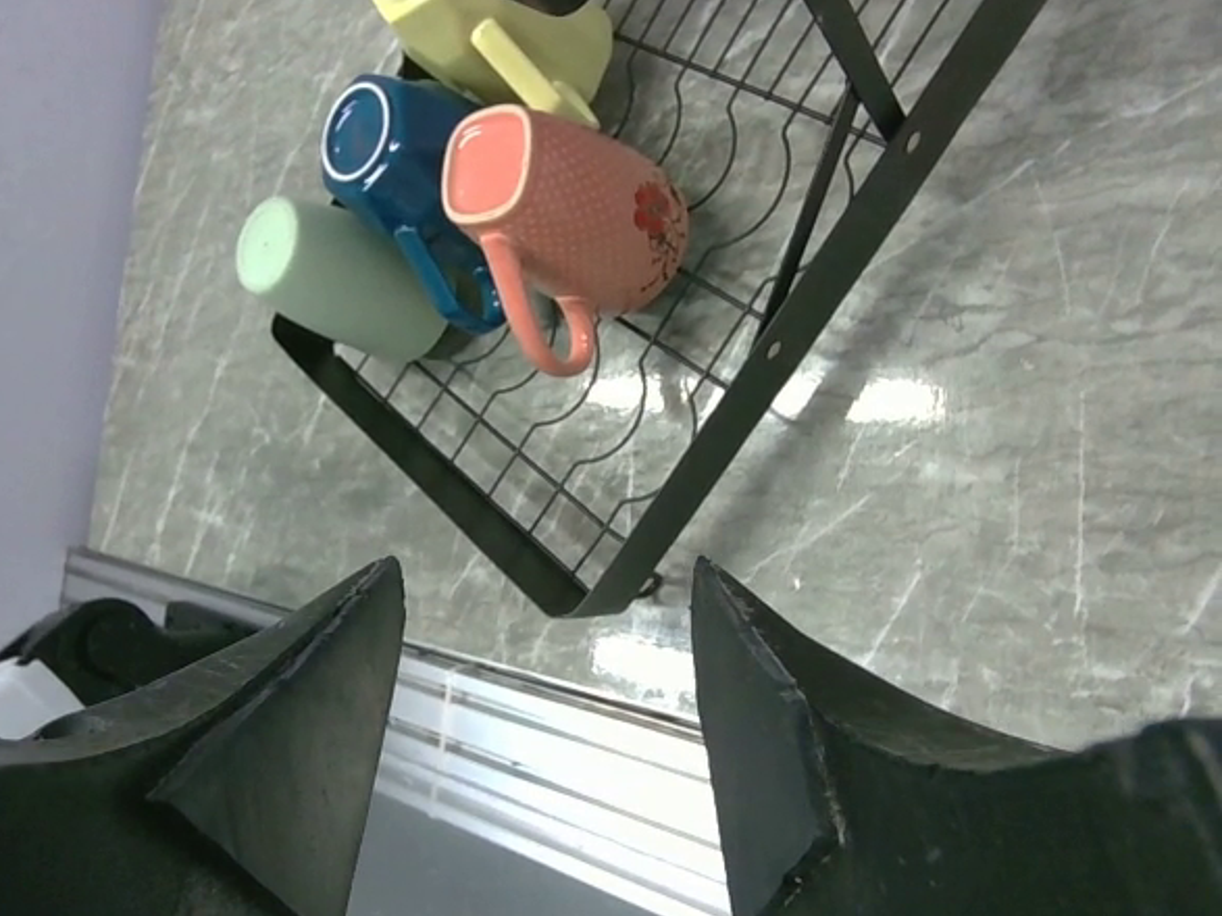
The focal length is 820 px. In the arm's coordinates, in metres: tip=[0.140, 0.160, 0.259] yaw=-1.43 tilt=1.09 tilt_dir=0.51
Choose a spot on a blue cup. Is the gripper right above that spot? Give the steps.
Blue cup: pixel (386, 132)
Spot straight below the gripper: (897, 572)
Gap right in the image ≈ -0.180 m
Gap up in the image ≈ 0.194 m
Image right, in the arm's axes = (cos(yaw), sin(yaw)) = (cos(-1.43), sin(-1.43)) = (0.140, -0.990)
Image up, in the arm's axes = (-sin(yaw), cos(yaw)) = (0.990, 0.140)
Move = gap right · image right + gap up · image up = -0.180 · (0.140, -0.990) + 0.194 · (0.990, 0.140) = (0.167, 0.205) m
New position = tip + move = (0.140, 0.160) + (0.167, 0.205) = (0.307, 0.365) m
Length of the move = √(0.167² + 0.205²) = 0.264 m
Lined up (within 0.02 m)? 0.264 ≥ 0.02, so no
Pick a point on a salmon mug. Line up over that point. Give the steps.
Salmon mug: pixel (571, 215)
Spot straight below the gripper: (897, 572)
Gap right in the image ≈ -0.101 m
Gap up in the image ≈ 0.149 m
Image right, in the arm's axes = (cos(yaw), sin(yaw)) = (cos(-1.43), sin(-1.43)) = (0.140, -0.990)
Image up, in the arm's axes = (-sin(yaw), cos(yaw)) = (0.990, 0.140)
Move = gap right · image right + gap up · image up = -0.101 · (0.140, -0.990) + 0.149 · (0.990, 0.140) = (0.133, 0.121) m
New position = tip + move = (0.140, 0.160) + (0.133, 0.121) = (0.273, 0.281) m
Length of the move = √(0.133² + 0.121²) = 0.180 m
Lined up already (within 0.02 m)? 0.180 ≥ 0.02, so no
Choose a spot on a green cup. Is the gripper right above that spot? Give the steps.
Green cup: pixel (336, 277)
Spot straight below the gripper: (897, 572)
Gap right in the image ≈ -0.249 m
Gap up in the image ≈ 0.149 m
Image right, in the arm's axes = (cos(yaw), sin(yaw)) = (cos(-1.43), sin(-1.43)) = (0.140, -0.990)
Image up, in the arm's axes = (-sin(yaw), cos(yaw)) = (0.990, 0.140)
Move = gap right · image right + gap up · image up = -0.249 · (0.140, -0.990) + 0.149 · (0.990, 0.140) = (0.113, 0.267) m
New position = tip + move = (0.140, 0.160) + (0.113, 0.267) = (0.253, 0.427) m
Length of the move = √(0.113² + 0.267²) = 0.290 m
Lined up (within 0.02 m)? 0.290 ≥ 0.02, so no
